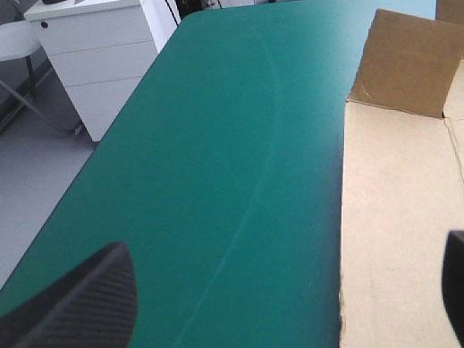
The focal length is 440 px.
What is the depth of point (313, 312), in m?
0.299
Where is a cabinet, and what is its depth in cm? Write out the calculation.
Location: (107, 40)
Endpoints: (57, 76), (177, 11)
Size in pixels = √((177 − 57)² + (76 − 11)²) = 136 px
Actual size ≈ 52.7 cm
Depth = focal length × actual size ÷ size in pixels = 440 × 52.7 ÷ 136 = 170.5 cm
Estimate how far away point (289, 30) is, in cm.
64.2
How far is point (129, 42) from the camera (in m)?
1.603
